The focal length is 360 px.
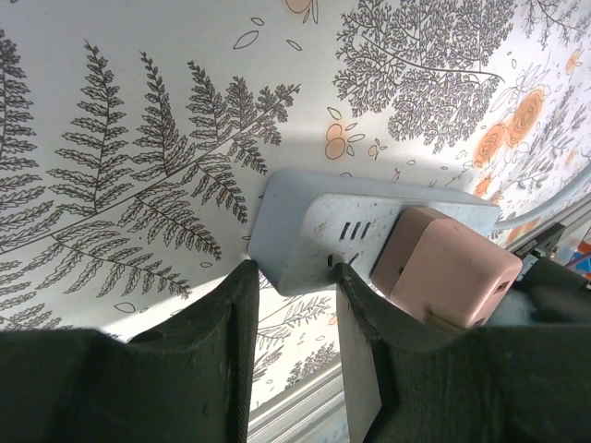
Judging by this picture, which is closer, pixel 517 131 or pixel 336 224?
pixel 336 224

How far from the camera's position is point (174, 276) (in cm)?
13.5

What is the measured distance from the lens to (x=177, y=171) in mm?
115

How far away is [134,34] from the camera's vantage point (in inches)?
3.55

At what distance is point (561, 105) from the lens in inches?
11.00

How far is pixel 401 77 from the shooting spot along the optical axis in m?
0.156

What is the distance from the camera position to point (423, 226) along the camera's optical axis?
14.5 centimetres

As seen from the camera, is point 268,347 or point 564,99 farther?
point 564,99

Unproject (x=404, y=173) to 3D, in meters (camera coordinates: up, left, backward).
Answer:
(0.026, -0.060, -0.193)

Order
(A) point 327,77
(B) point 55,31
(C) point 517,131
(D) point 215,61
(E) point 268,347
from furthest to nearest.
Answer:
1. (C) point 517,131
2. (E) point 268,347
3. (A) point 327,77
4. (D) point 215,61
5. (B) point 55,31

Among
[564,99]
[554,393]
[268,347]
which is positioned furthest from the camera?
[564,99]

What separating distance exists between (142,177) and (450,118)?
0.162 metres

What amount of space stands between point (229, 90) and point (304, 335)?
5.95 inches

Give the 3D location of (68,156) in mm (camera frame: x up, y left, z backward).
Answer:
(17, 59, -95)

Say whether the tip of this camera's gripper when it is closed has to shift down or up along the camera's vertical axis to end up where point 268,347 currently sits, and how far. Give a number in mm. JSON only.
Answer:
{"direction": "down", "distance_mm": 50}

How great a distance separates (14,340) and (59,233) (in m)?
0.080

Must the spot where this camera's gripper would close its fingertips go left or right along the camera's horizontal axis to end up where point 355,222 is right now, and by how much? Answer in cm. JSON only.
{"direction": "right", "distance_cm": 2.3}

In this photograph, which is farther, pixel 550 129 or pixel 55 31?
pixel 550 129

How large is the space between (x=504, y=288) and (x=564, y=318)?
0.993 ft

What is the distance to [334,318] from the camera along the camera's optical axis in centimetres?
22.7

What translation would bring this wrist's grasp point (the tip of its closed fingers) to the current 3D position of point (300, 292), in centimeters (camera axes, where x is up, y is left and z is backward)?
(-0.8, -0.2, 0.9)

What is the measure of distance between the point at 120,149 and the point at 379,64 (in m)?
0.103

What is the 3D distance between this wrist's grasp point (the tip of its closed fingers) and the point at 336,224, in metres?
0.029

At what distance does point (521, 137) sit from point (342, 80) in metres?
0.196

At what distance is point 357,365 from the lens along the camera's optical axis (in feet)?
0.281

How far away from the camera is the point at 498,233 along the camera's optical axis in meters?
0.337

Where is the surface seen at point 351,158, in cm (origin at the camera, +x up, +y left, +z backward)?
(2.9, -2.7, -16.2)
